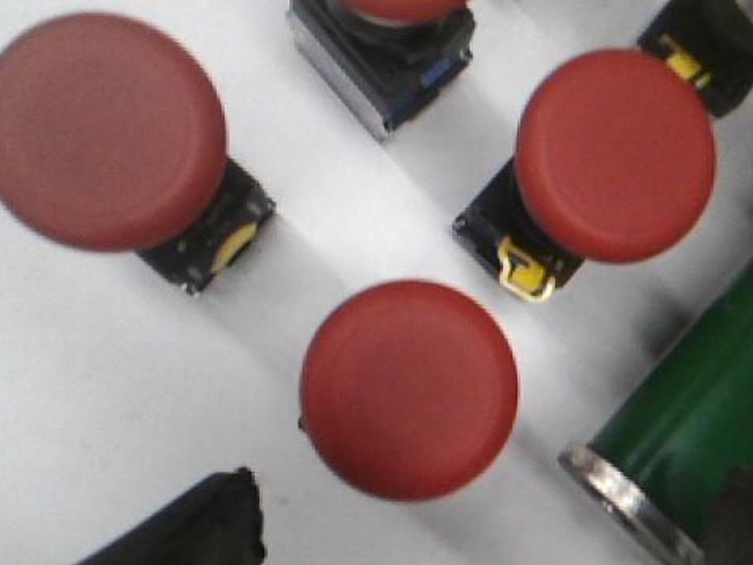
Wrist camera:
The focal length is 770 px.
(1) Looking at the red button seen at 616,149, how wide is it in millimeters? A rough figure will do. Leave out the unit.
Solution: 37
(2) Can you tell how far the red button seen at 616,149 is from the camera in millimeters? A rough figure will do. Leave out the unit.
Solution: 141
